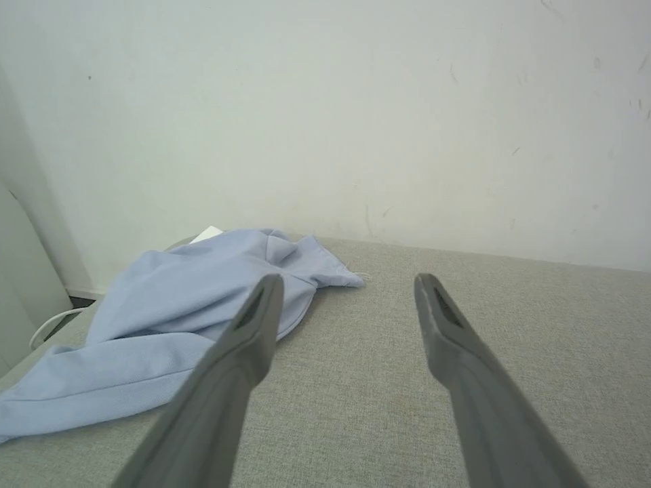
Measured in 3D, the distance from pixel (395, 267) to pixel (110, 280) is 82.1 cm.
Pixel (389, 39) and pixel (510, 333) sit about 44.0 cm from each other.
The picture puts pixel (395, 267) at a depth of 41.6 cm.
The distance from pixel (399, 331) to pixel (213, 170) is 52.0 cm.
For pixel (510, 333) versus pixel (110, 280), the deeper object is pixel (110, 280).
